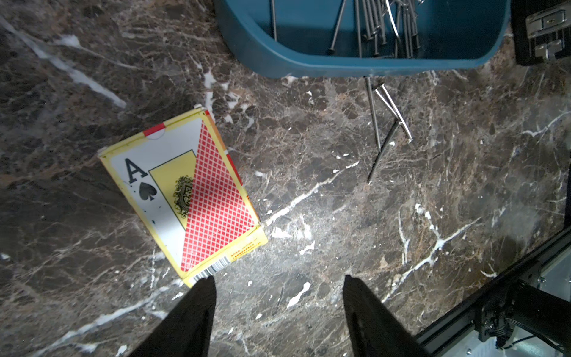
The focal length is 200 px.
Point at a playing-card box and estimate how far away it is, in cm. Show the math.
Position in the image: (171, 169)
Edge pixels: (150, 128), (223, 267)
Size in pixels = sqrt((223 - 150)^2 + (267 - 128)^2) = 157 px
Real size: about 10.1 cm
Distance from the camera = focal length * real size / size in pixels = 200 * 10.1 / 157 = 12.9 cm
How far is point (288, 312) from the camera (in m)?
0.197
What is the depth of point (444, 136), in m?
0.257
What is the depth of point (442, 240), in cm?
27.9
